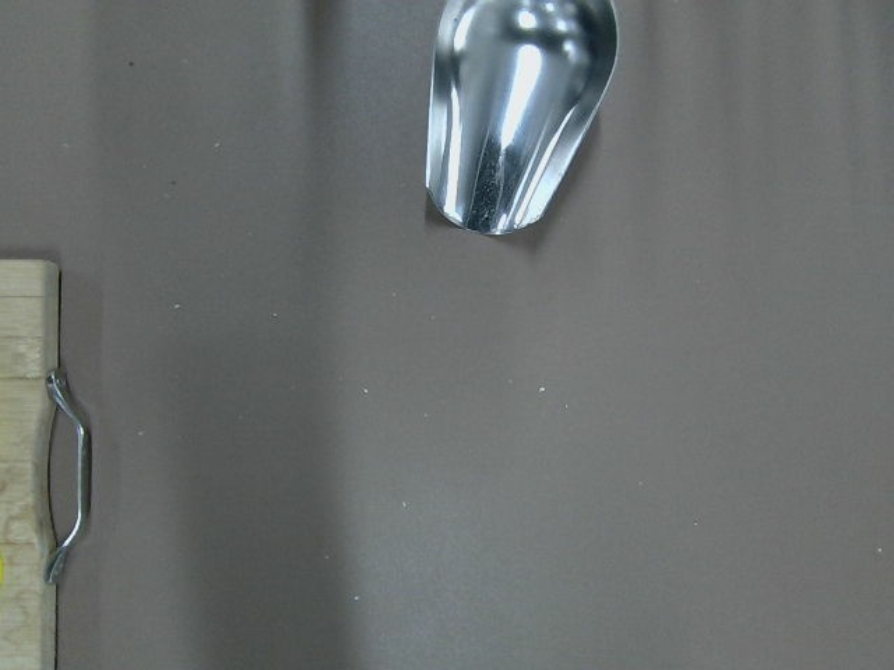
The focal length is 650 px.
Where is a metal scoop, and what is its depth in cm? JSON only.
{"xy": [523, 69], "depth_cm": 35.2}
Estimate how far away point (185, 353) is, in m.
0.370
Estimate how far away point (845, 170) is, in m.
0.390
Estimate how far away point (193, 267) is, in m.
0.371
